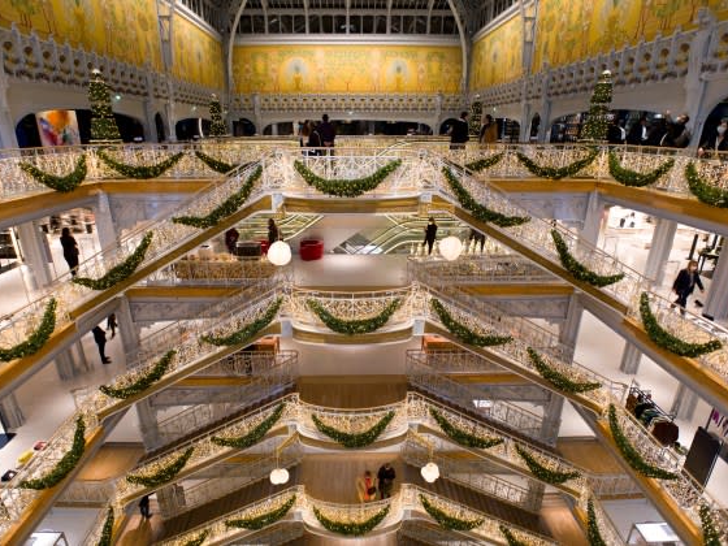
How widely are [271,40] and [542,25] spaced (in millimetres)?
19588

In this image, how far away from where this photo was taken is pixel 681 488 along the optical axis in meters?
8.48

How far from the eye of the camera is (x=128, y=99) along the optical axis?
1865 cm

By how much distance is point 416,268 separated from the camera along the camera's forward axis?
40.9ft

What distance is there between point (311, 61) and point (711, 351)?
105 feet

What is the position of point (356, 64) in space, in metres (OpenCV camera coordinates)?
(-0.55, -16.03, 32.46)

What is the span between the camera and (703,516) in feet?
24.4

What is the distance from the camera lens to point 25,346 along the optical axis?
7782 millimetres

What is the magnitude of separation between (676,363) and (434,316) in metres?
5.36

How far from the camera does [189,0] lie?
2528cm

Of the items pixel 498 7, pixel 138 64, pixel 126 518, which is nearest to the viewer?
pixel 126 518

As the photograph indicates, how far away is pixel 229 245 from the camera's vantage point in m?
15.8

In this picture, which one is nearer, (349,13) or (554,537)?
(554,537)

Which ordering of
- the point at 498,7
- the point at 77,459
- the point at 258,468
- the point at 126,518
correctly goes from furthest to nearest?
the point at 498,7 > the point at 258,468 > the point at 126,518 > the point at 77,459

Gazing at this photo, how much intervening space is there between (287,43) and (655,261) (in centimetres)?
2856

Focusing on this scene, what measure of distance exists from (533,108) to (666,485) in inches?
759

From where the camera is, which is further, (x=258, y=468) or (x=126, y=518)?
(x=258, y=468)

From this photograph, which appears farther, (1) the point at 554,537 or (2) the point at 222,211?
(1) the point at 554,537

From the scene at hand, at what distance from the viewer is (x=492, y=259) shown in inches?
563

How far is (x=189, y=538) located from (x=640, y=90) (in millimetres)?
20040

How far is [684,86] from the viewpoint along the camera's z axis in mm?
12303

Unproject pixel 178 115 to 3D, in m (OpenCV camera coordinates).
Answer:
(-10.42, -8.89, 23.65)

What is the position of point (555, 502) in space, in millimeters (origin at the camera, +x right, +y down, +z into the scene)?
(6524, 7809, 14474)
